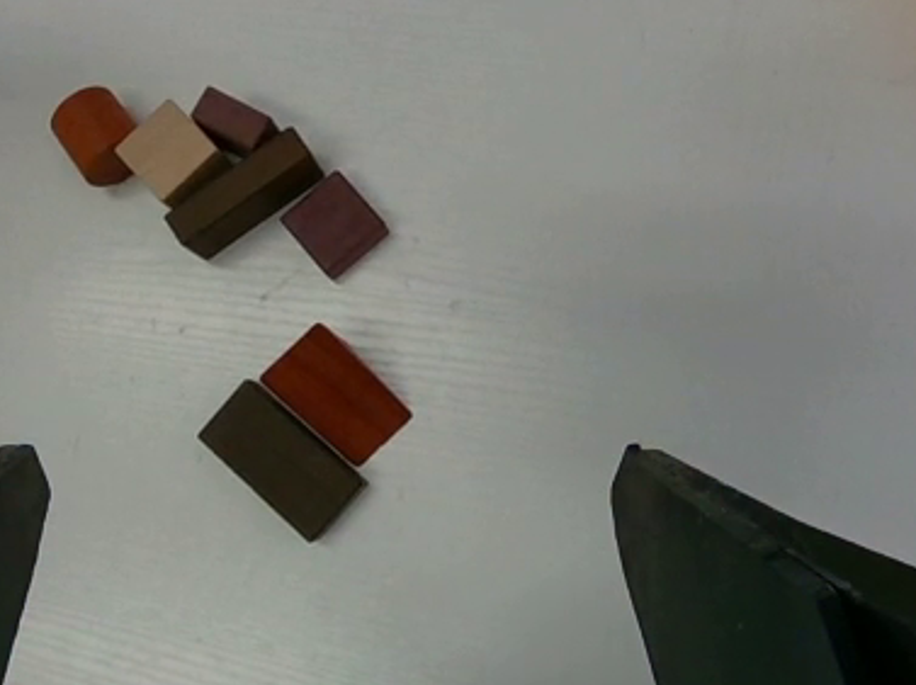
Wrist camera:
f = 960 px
[request] If only the right half of the picture were blacked out, would the tan cube located at (171, 154) be mostly blacked out too?
[reply] no
[request] To place a cup beside the reddish slab located at (321, 380) on the side away from the tan cube located at (171, 154), should it go right or left of the reddish slab located at (321, 380) in the image?
[reply] right
